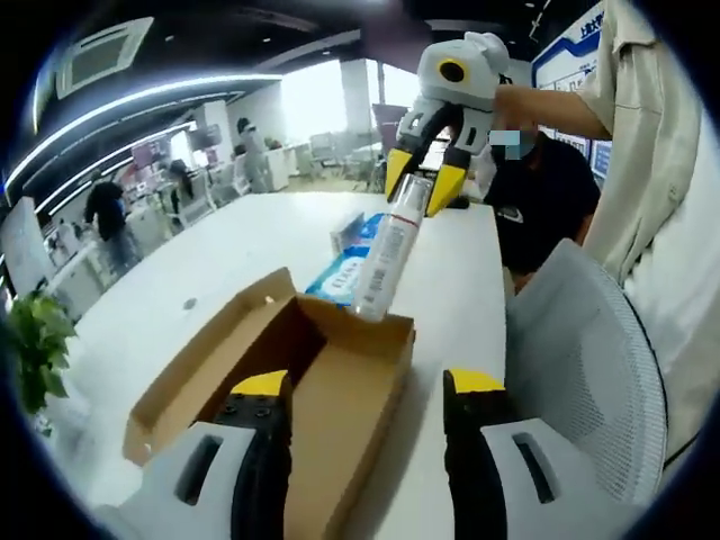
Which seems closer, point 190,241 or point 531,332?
point 531,332

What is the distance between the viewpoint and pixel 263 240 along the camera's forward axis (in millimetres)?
633

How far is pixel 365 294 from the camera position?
0.173 meters

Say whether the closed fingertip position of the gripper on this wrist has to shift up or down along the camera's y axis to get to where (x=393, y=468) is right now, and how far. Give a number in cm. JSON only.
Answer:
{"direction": "down", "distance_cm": 15.8}

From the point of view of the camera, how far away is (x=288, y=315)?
279 millimetres

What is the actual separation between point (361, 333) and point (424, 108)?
264mm

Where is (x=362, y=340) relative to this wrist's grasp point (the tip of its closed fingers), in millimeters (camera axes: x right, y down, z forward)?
(-5, 41, 167)

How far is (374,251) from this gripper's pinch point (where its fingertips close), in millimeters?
82

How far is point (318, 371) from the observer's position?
290mm

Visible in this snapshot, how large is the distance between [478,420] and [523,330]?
0.323 m

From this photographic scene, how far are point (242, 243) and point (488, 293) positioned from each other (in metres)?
0.648

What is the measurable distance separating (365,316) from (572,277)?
0.285 metres

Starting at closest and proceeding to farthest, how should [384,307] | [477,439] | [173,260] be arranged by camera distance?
[477,439] < [384,307] < [173,260]

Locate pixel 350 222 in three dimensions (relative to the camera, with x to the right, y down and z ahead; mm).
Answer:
(-41, -101, 521)

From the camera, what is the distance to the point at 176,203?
5.921 ft

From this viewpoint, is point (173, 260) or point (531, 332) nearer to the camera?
point (531, 332)

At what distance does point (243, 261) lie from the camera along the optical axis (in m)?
0.543

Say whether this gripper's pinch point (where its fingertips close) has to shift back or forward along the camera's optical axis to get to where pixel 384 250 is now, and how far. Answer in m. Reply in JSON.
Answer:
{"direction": "forward", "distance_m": 0.049}

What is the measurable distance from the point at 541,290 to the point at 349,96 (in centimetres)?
523.2

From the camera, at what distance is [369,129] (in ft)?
14.091

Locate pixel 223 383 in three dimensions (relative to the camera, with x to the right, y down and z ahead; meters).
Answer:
(-0.146, 0.115, 0.184)

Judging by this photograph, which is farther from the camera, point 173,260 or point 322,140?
point 322,140

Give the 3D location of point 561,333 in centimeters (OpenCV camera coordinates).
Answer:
(25.2, 8.6, 22.6)

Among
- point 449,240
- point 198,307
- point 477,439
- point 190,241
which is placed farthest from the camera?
point 190,241

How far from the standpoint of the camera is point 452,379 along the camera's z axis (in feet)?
0.308

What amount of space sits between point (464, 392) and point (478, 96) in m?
0.228

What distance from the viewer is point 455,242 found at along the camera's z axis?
540 mm
